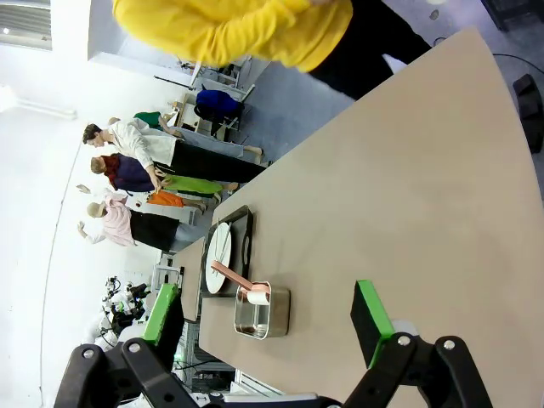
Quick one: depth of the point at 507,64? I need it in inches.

Somewhere near 37.7 inches.

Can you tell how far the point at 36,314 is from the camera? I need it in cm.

The camera is 334.5 centimeters from the point at 36,314.

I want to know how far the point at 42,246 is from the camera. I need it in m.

The depth is 3.666 meters.

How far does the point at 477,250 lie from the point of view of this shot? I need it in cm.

About 31.8 centimeters.

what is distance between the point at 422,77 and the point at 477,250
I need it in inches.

About 11.9 inches apart.

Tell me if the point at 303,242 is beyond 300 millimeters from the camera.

yes

